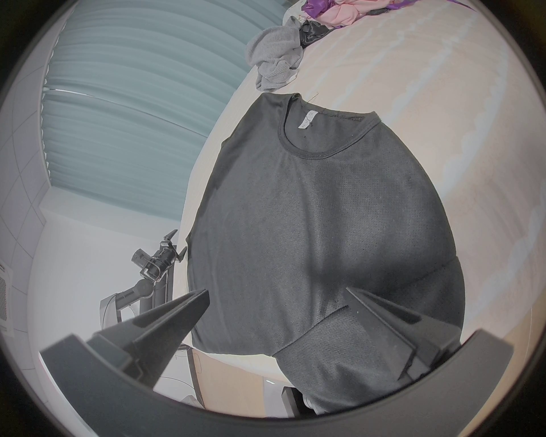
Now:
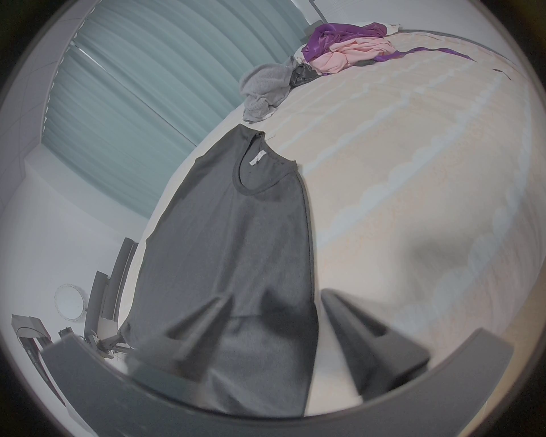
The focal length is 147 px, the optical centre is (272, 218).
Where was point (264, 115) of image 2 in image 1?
[287, 78]
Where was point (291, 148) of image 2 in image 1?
[350, 101]
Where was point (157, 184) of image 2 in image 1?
[177, 185]
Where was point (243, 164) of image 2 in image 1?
[290, 131]
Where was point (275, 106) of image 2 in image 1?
[295, 67]
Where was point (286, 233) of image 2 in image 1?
[398, 189]
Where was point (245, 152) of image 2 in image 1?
[285, 119]
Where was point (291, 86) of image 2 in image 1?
[303, 46]
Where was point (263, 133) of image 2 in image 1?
[299, 95]
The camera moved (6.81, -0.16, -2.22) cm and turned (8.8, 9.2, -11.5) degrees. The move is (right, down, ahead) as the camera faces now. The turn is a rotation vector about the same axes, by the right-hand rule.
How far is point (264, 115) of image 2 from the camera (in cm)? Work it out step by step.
Same point in image 1: (287, 78)
Lens distortion: too large to triangulate
Estimated depth ≈ 32.0 cm
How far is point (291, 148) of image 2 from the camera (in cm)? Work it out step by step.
Same point in image 1: (350, 101)
Lens distortion: too large to triangulate
Estimated depth ≈ 19.2 cm
